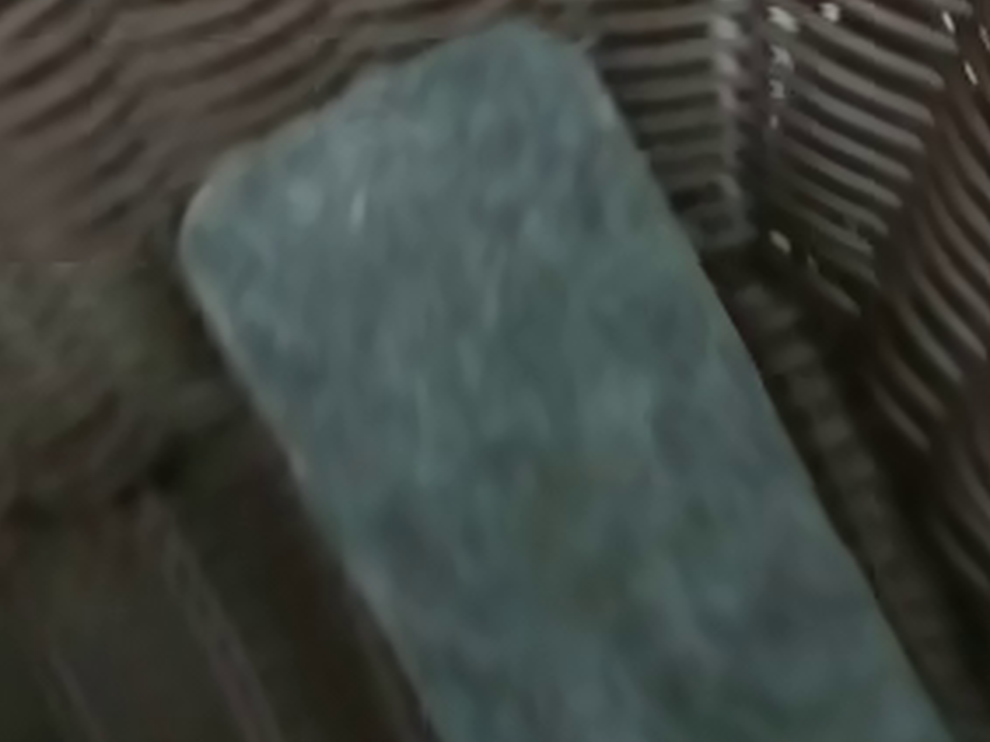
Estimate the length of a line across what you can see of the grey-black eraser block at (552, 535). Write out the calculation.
Real size ≈ 5.8 cm
Opposite edges: (382, 628), (776, 415)
Apparent size = √((776 − 382)² + (628 − 415)²) = 448 px
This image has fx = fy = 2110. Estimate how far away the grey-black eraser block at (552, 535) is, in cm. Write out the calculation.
Depth = focal length × real size / apparent size = 2110 × 5.8 / 448 = 27.3 cm
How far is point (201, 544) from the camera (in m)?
0.297
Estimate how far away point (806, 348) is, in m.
0.304
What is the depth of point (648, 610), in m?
0.268
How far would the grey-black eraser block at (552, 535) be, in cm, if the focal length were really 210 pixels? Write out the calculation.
Depth = focal length × real size / apparent size = 210 × 5.8 / 448 = 2.7 cm
